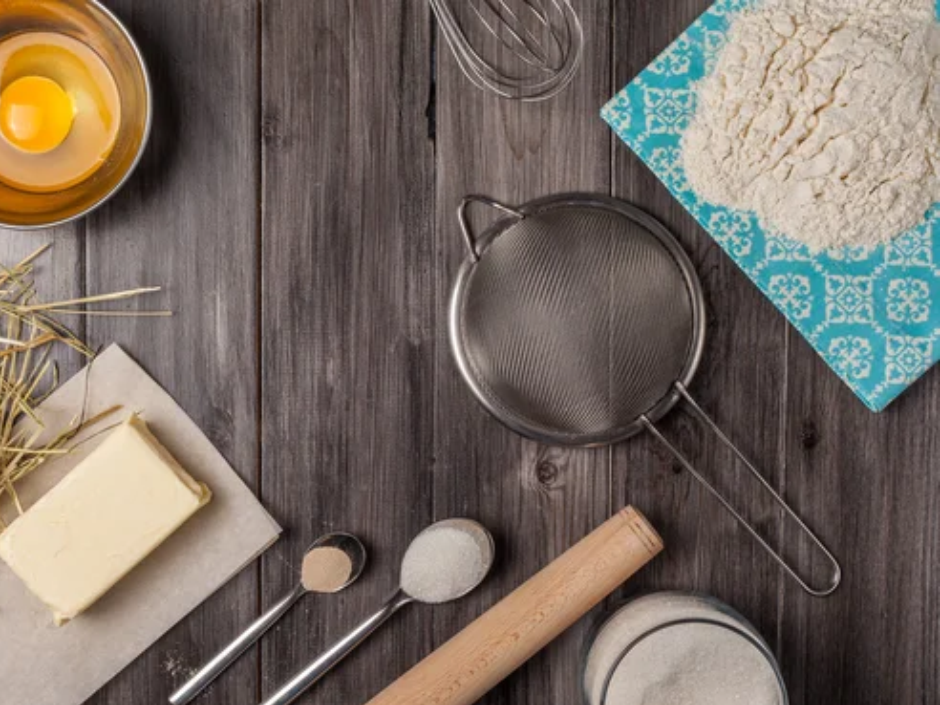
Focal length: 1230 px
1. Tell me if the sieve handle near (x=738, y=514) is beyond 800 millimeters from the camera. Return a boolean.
false
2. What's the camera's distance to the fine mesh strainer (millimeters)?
636 millimeters, roughly.
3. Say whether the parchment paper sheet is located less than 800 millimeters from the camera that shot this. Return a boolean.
true
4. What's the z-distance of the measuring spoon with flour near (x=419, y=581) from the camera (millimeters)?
The measuring spoon with flour near (x=419, y=581) sits about 633 millimeters away.
